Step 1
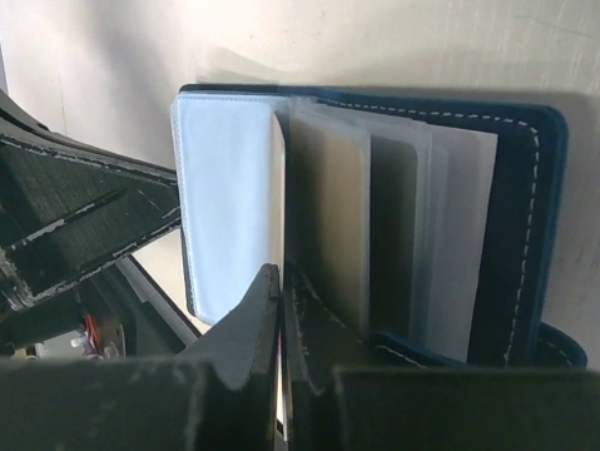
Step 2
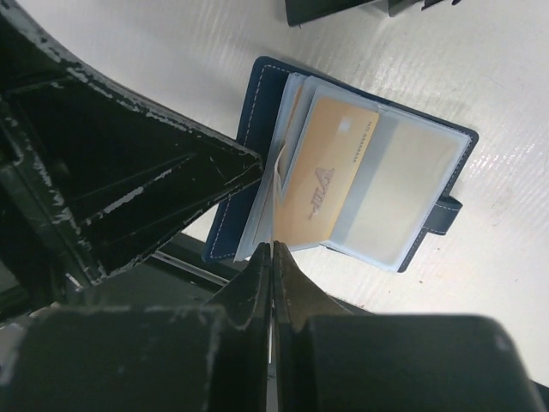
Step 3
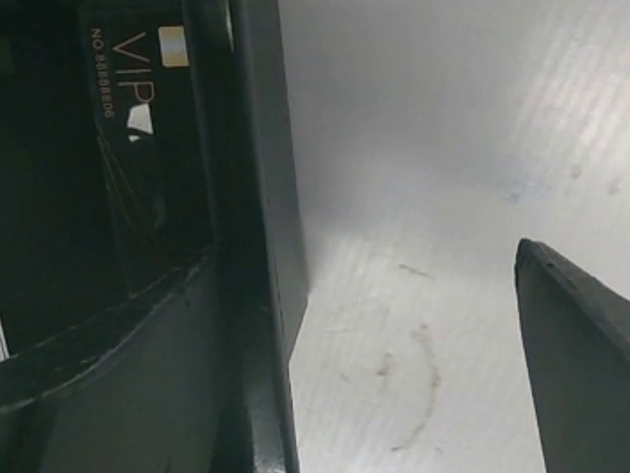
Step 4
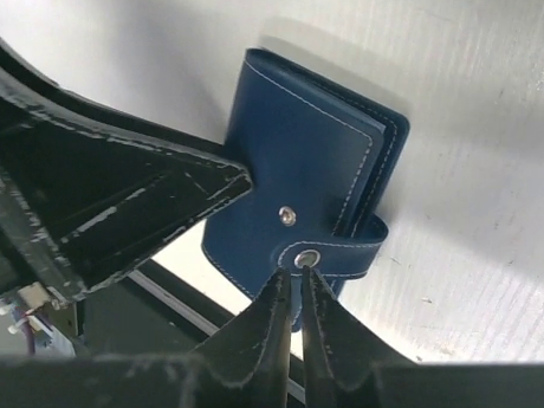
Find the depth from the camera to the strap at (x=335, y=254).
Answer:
15.0 cm
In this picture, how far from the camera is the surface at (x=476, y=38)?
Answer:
14.8 cm
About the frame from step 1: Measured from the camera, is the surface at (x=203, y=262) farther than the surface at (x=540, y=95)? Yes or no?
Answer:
Yes
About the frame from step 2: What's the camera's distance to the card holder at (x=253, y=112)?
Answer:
15.6 cm
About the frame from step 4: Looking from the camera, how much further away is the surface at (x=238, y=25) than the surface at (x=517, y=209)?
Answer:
5.7 cm
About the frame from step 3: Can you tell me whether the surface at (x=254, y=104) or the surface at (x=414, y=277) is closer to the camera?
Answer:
The surface at (x=254, y=104)
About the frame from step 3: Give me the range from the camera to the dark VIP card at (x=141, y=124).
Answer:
14.6 cm
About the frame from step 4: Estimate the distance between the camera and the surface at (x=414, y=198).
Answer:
17.6 cm
